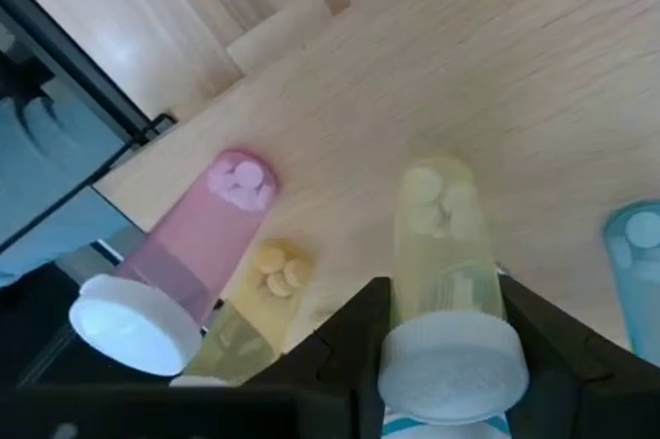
Prompt: Is the target, the pink bottle at x=143, y=306, left or right of where the fingers are?
1. left
2. right
Response: 1. left

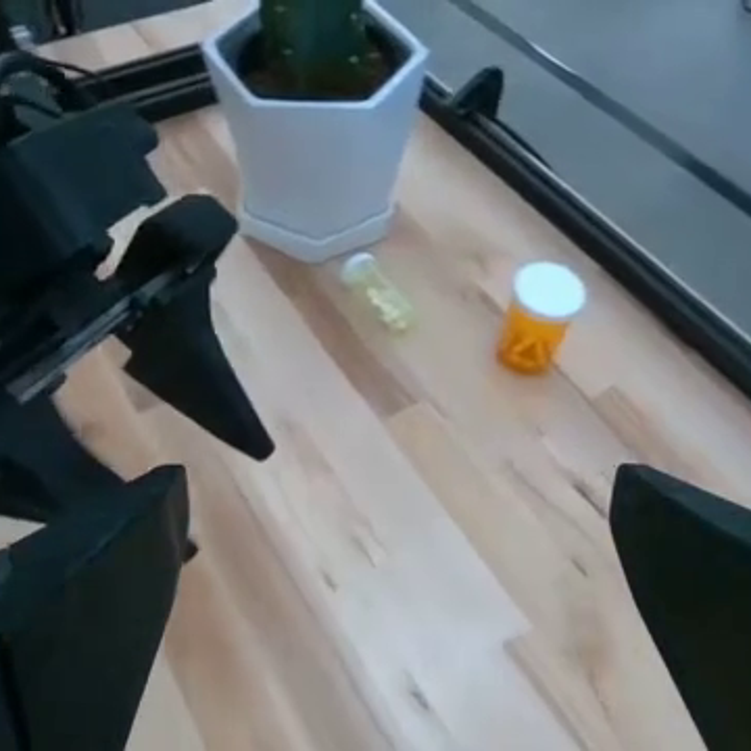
Prompt: Is the target, the orange bottle at x=547, y=303, left or right of where the fingers are?
1. right
2. left
Response: 1. right

